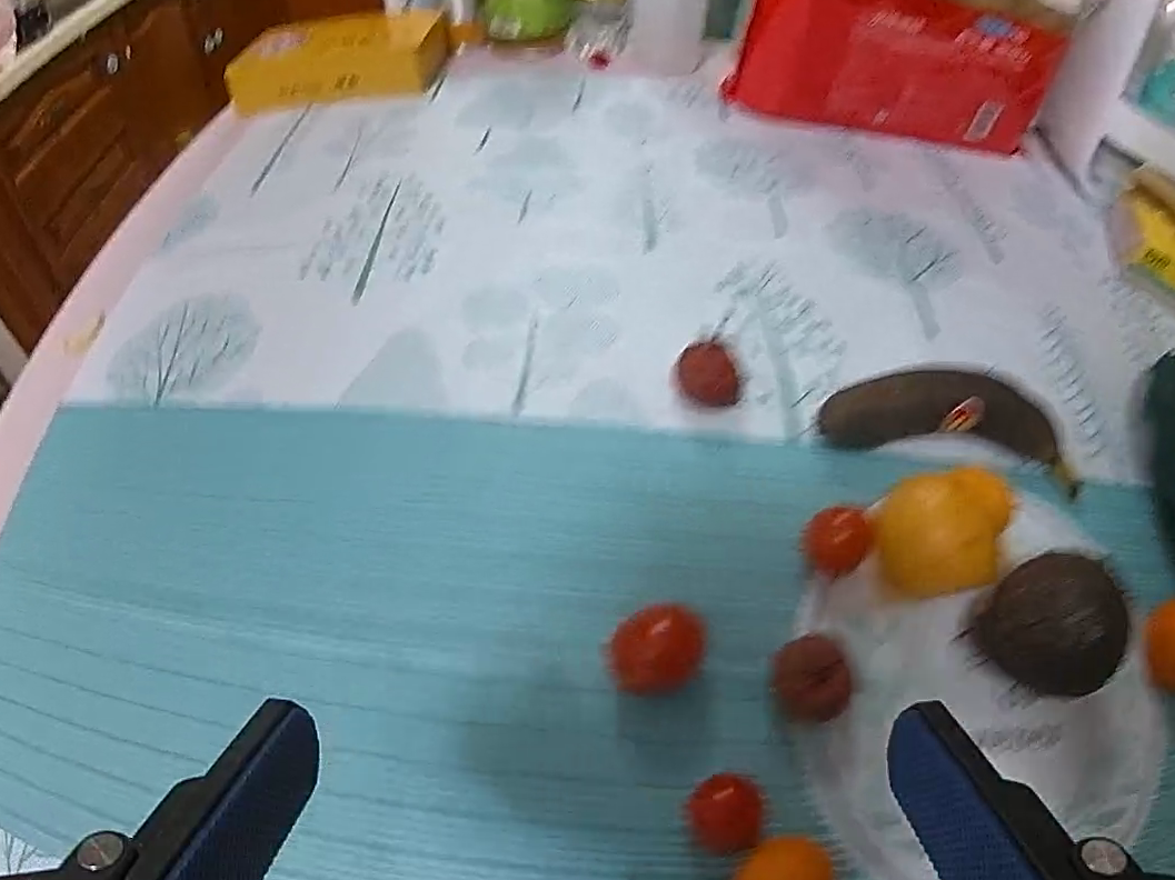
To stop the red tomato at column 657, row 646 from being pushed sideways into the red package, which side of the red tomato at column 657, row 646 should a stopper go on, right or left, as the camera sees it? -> right
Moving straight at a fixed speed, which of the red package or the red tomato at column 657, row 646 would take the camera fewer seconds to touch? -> the red tomato
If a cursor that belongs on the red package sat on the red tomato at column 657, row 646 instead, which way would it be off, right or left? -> left
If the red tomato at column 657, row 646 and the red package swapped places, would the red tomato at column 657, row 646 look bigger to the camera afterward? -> no
